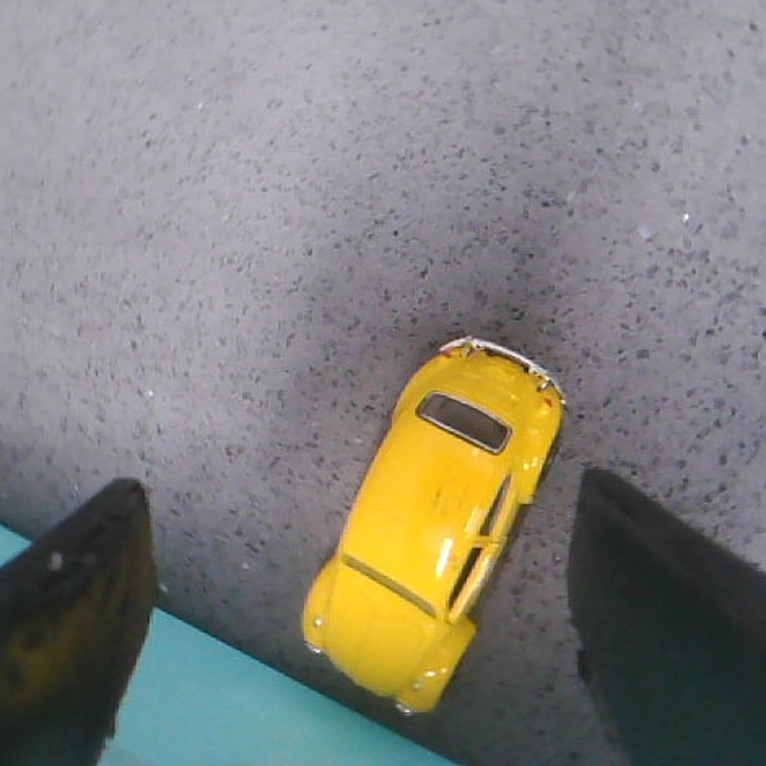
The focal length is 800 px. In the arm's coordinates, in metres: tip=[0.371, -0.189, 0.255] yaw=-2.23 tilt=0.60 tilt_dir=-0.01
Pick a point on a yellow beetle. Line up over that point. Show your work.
Yellow beetle: pixel (462, 456)
Where the gripper would land: (489, 514)
Error right in the image ≈ -0.007 m
Error up in the image ≈ 0.015 m
Image right, in the arm's axes = (cos(yaw), sin(yaw)) = (cos(-2.23), sin(-2.23)) = (-0.612, -0.790)
Image up, in the arm's axes = (-sin(yaw), cos(yaw)) = (0.790, -0.612)
Move = error right * image right + error up * image up = -0.007 * (-0.612, -0.790) + 0.015 * (0.790, -0.612) = (0.016, -0.004) m
Goal = tip + move = (0.371, -0.189) + (0.016, -0.004) = (0.387, -0.193) m
Length of the move = sqrt(0.016^2 + (-0.004)^2) = 0.016 m
Already lined up (within 0.02 m)? 0.016 < 0.02, so yes
